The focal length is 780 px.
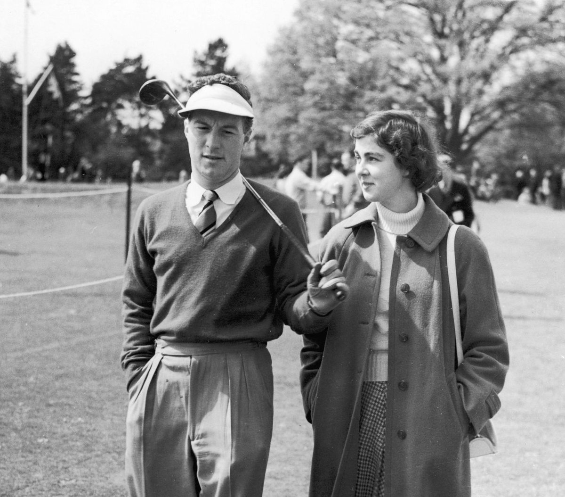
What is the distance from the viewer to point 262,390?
2.53 meters

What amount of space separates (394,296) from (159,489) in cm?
99

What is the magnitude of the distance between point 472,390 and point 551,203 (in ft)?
136

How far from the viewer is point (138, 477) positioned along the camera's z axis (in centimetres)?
252

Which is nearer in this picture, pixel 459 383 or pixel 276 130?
pixel 459 383

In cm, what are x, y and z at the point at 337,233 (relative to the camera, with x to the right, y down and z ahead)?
(20, -6, 288)

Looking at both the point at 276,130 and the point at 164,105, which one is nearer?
the point at 164,105

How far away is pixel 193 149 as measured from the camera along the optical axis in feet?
8.60

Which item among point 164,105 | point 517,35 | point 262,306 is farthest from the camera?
point 517,35

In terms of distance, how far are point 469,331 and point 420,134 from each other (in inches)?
28.0

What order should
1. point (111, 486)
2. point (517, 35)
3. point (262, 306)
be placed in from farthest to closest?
point (517, 35) > point (111, 486) > point (262, 306)

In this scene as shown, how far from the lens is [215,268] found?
2.51 meters

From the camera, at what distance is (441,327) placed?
2.62 m

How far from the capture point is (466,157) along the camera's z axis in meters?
38.7

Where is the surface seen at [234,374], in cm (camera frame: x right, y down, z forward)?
(-15, 40, 248)

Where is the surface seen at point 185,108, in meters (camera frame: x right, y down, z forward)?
(-0.32, -0.46, 2.59)

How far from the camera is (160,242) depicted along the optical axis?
8.52ft

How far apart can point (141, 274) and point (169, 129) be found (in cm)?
3959

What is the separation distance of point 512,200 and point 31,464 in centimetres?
4742

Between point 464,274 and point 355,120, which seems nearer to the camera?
point 464,274

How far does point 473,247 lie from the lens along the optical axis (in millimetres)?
2678

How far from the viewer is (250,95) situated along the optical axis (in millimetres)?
2797

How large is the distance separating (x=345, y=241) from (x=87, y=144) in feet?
137
